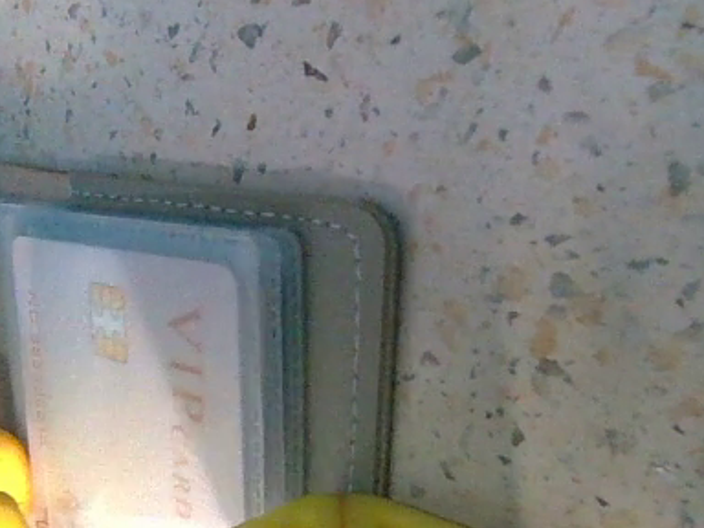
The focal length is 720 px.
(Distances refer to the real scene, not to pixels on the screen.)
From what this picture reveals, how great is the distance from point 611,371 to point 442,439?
2.3 centimetres

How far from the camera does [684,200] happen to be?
7.0 centimetres

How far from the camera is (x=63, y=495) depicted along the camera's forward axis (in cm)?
12.0

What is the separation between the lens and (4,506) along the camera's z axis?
106 millimetres

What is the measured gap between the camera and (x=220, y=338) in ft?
0.32

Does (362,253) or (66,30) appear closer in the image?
(362,253)

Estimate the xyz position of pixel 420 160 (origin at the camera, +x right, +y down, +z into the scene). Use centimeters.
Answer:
(0.8, -1.2, 8.5)

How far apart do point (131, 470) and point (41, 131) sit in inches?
2.39

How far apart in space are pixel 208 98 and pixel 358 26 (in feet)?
0.09

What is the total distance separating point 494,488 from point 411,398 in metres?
0.01

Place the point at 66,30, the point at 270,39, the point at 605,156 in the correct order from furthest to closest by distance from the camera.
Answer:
the point at 66,30 → the point at 270,39 → the point at 605,156

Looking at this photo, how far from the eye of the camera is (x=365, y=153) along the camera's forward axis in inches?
3.51

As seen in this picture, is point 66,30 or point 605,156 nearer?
point 605,156

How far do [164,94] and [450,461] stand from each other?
0.218ft

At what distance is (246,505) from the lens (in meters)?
0.10

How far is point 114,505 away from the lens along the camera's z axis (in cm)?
11.2

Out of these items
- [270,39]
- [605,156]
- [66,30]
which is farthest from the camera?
[66,30]

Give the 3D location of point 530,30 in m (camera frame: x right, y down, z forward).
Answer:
(0.019, -0.025, 0.076)

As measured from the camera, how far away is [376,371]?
0.09 metres

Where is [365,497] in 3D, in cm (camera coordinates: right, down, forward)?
(0.2, 2.8, 8.6)

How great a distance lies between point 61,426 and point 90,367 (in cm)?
1.4

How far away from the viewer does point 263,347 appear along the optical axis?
9.4 cm

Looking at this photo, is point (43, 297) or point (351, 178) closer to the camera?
point (351, 178)
